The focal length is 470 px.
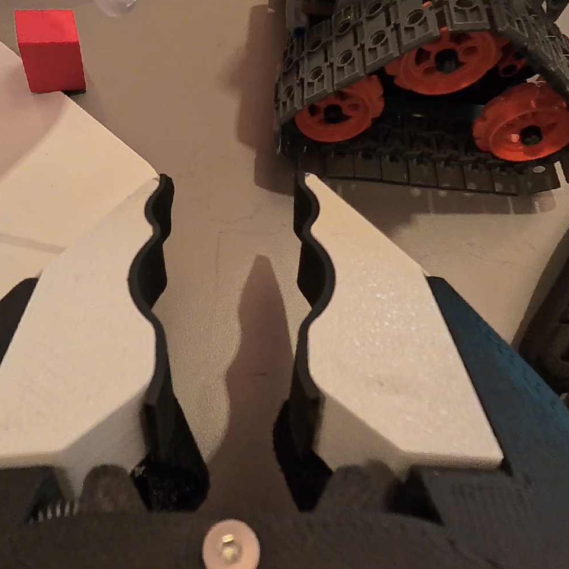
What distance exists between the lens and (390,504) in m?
0.07

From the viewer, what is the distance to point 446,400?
0.246ft

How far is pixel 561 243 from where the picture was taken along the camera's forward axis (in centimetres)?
20.3

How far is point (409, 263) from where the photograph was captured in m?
0.10

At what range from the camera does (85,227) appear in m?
0.17

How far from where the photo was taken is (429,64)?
0.536 ft

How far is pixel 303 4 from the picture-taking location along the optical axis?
0.18 meters

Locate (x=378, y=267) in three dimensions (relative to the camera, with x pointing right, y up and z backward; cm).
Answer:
(1.9, 0.5, -9.8)

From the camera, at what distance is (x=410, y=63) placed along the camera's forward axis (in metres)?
0.16

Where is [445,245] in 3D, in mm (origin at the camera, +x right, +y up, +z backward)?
(64, 19, -196)

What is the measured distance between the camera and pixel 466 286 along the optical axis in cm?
19.0
